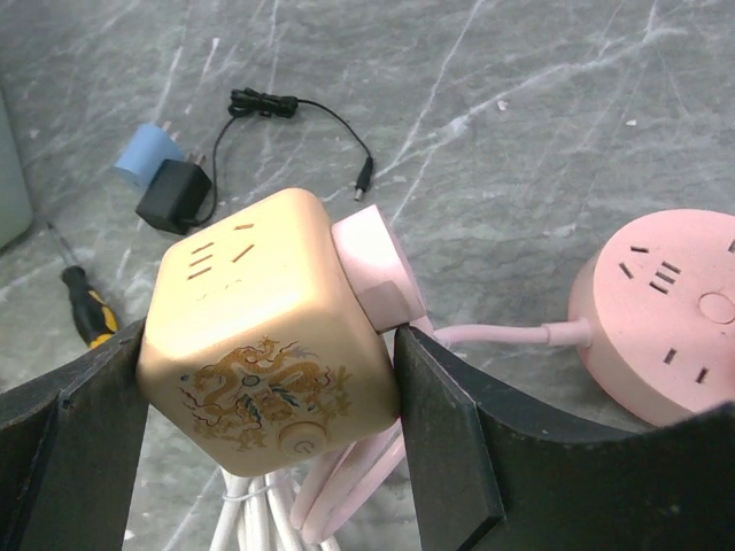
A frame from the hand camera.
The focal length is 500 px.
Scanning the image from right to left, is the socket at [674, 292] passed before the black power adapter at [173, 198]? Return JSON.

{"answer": "yes"}

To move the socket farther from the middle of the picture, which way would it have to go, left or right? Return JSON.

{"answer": "right"}

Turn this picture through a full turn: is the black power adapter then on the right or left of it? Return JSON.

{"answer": "left"}

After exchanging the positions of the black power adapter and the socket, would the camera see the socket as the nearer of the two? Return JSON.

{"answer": "no"}

